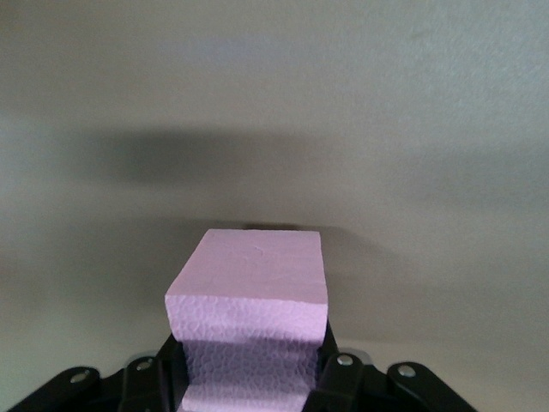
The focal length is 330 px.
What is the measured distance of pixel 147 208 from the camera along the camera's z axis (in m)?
0.212

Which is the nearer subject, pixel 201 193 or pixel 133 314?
pixel 201 193

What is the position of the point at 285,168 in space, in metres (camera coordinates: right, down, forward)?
(0.005, -0.022, 0.190)

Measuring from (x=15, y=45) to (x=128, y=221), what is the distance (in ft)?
0.401

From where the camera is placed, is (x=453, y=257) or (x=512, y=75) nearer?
(x=512, y=75)

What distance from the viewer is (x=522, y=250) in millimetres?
180

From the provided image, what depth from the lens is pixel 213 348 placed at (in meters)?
0.122

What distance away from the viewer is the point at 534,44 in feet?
0.503

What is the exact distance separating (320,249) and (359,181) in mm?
54

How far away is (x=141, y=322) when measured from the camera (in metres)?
0.239

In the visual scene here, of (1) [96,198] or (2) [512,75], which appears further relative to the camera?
(1) [96,198]

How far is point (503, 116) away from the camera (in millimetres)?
164

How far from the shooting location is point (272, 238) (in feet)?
0.536

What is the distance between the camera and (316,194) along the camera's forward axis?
19.1 cm

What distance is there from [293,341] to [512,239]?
5.52 inches

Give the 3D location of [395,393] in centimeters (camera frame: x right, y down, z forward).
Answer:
(3.7, 5.7, 10.1)

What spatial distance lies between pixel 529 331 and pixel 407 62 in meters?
0.170

